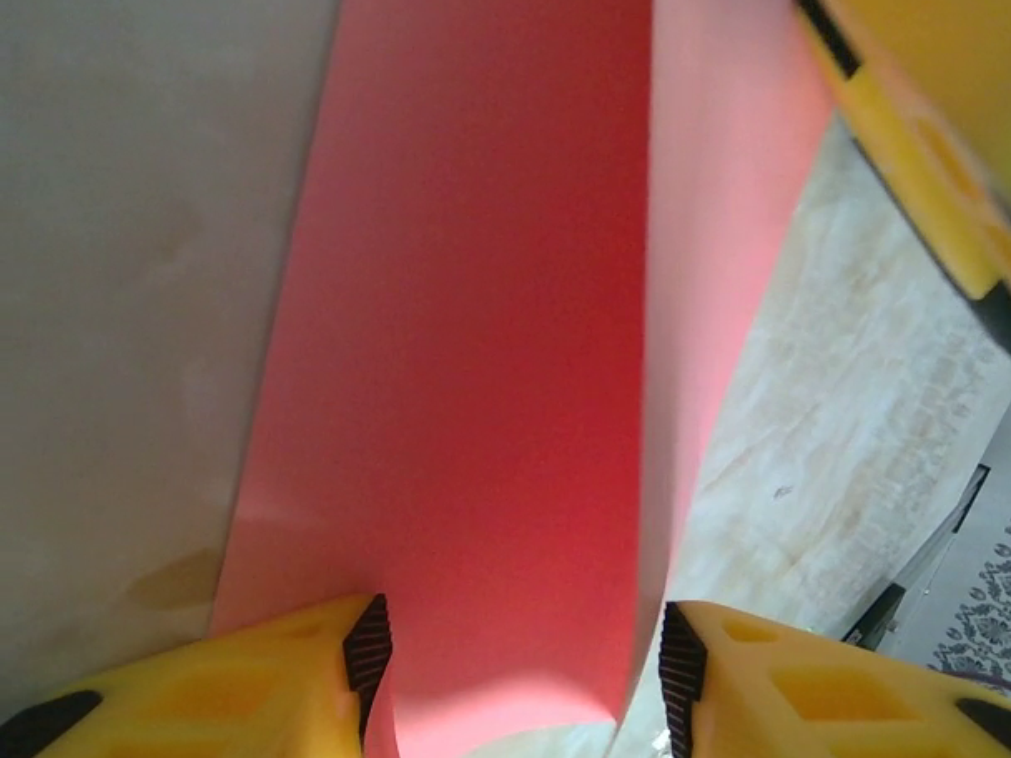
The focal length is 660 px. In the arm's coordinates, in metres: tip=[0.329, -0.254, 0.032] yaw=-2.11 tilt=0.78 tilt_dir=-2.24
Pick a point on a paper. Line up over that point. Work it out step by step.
Paper: at (501, 354)
Going straight down, the gripper lands at: (468, 579)
Offset right in the image ≈ 0.007 m
Offset up in the image ≈ 0.037 m
Image right, in the arm's axes = (cos(yaw), sin(yaw)) = (cos(-2.11), sin(-2.11)) = (-0.513, -0.858)
Image up, in the arm's axes = (-sin(yaw), cos(yaw)) = (0.858, -0.513)
Move = offset right × image right + offset up × image up = 0.007 × (-0.513, -0.858) + 0.037 × (0.858, -0.513) = (0.028, -0.025) m
Goal = tip + move = (0.329, -0.254) + (0.028, -0.025) = (0.357, -0.279) m
Length of the move = √(0.028² + (-0.025)²) = 0.038 m
Lined up already (within 0.02 m)? 0.038 ≥ 0.02, so no
